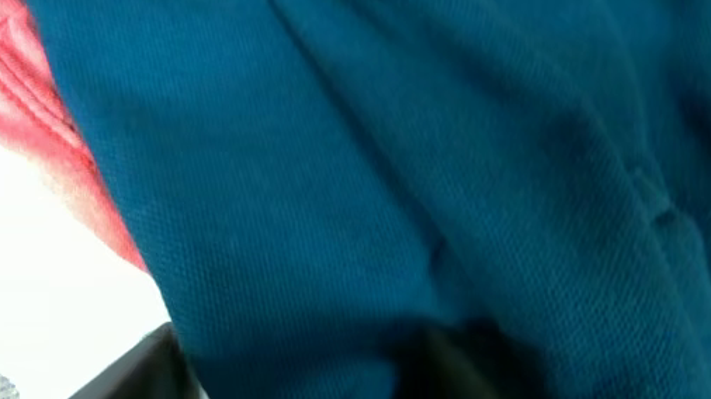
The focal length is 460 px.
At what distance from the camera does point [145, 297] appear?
12 cm
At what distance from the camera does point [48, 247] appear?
12 cm
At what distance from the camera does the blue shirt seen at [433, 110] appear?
9 cm
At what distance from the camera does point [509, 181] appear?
9 cm
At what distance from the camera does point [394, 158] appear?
9 cm
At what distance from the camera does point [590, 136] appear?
9 cm
